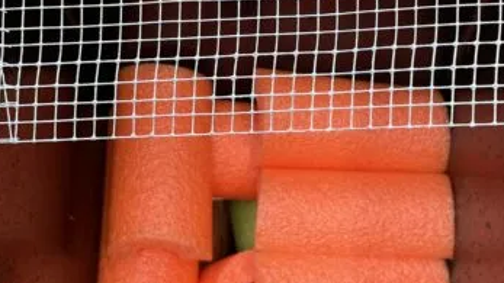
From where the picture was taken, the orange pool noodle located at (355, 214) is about 31.0 inches away.
